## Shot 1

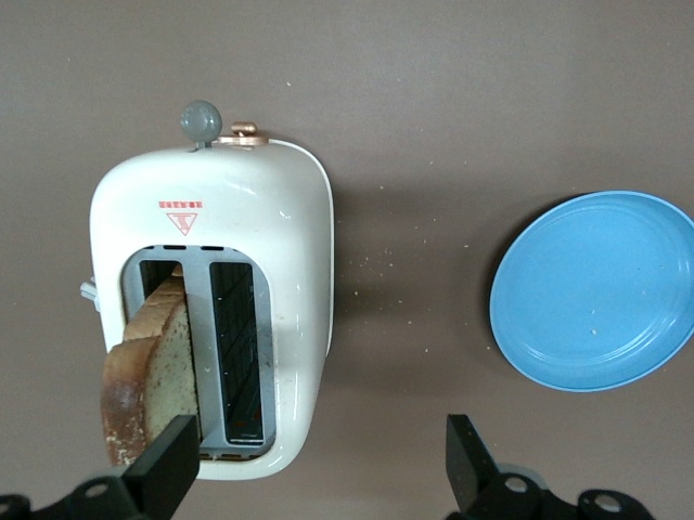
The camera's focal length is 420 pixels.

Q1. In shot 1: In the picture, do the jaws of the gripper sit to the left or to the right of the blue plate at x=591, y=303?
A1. left

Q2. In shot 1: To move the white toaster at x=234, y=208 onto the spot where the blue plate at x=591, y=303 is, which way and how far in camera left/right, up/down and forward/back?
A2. 29.7 cm right; 6.9 cm down; 17.7 cm forward

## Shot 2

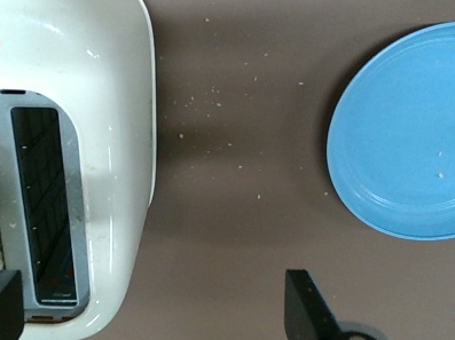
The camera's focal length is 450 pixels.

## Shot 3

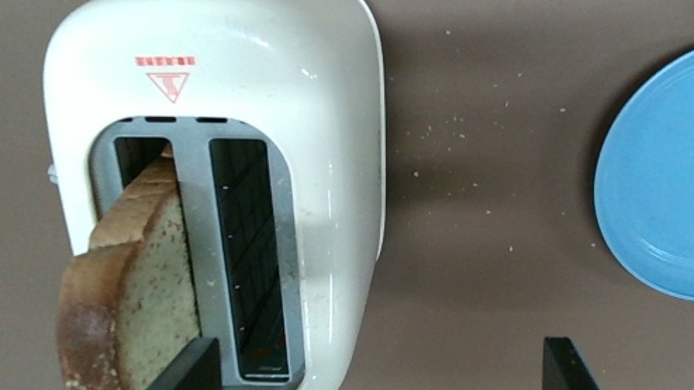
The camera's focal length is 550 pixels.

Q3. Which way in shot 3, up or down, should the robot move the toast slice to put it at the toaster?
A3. up

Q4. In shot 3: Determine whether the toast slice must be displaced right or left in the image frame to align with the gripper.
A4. right

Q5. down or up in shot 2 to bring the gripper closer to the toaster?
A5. up

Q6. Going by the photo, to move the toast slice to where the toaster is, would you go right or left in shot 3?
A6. right

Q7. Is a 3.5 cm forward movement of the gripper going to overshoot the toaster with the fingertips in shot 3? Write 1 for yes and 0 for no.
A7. 0

